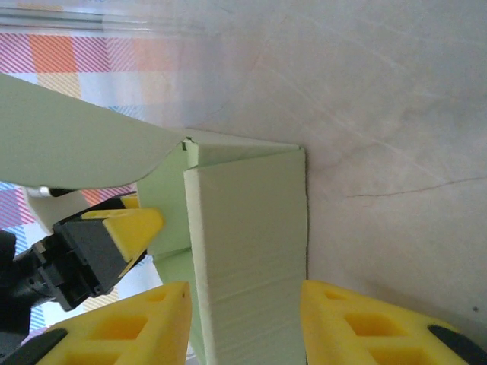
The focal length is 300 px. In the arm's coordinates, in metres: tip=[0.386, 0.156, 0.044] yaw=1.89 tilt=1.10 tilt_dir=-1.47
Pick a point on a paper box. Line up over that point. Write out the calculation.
Paper box: pixel (229, 194)
Where the gripper would land: (325, 268)
Error right in the picture ≈ -0.010 m
Error up in the picture ≈ 0.031 m
Picture right, in the arm's axes = (cos(yaw), sin(yaw)) = (cos(1.89), sin(1.89)) = (-0.314, 0.949)
Picture up, in the arm's axes = (-sin(yaw), cos(yaw)) = (-0.949, -0.314)
Move = error right × picture right + error up × picture up = -0.010 × (-0.314, 0.949) + 0.031 × (-0.949, -0.314) = (-0.026, -0.019) m
Target = tip + move = (0.386, 0.156) + (-0.026, -0.019) = (0.360, 0.137) m
Length of the move = √((-0.026)² + (-0.019)²) = 0.032 m
Lined up to begin with (within 0.02 m)? 0.032 ≥ 0.02, so no
